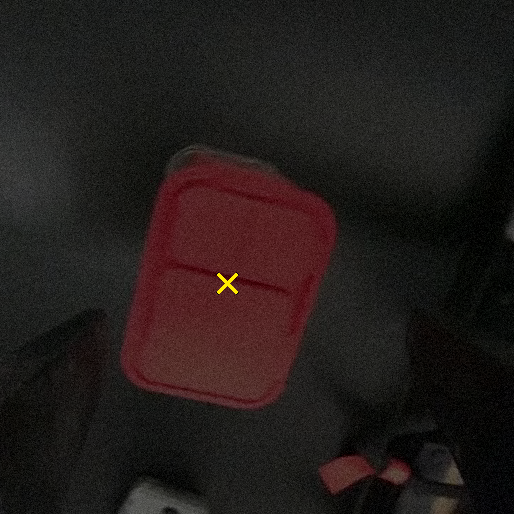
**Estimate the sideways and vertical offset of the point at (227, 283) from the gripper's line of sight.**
Left by 0.9 cm / up by 0.6 cm

